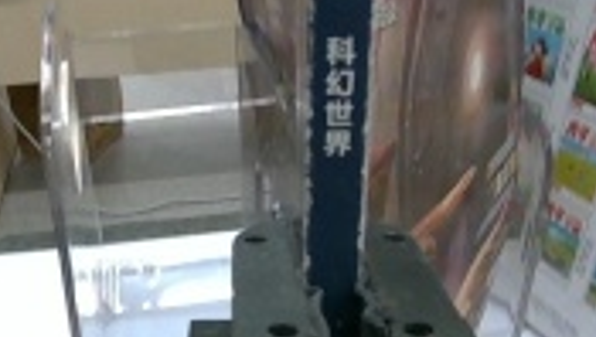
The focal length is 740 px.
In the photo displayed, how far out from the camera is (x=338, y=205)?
85 millimetres

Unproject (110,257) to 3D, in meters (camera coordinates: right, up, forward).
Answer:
(-0.100, -0.047, 0.387)

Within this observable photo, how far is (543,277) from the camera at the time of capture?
12.78 inches

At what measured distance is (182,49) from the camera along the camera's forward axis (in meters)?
0.344

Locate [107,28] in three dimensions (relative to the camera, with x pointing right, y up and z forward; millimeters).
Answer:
(-382, 276, 1480)

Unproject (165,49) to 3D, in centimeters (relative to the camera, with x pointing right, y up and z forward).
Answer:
(-6.1, 5.4, 34.2)

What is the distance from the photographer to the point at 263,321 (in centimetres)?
8.0

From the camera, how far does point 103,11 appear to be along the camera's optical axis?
146.0cm

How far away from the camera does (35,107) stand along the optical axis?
1.799 meters

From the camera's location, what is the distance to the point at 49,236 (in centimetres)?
158.7

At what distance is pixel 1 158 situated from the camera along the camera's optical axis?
1732 millimetres

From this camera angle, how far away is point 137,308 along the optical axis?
354mm
